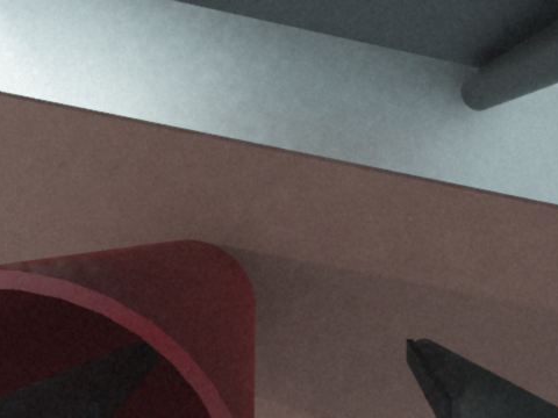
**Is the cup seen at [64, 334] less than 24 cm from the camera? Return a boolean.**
True

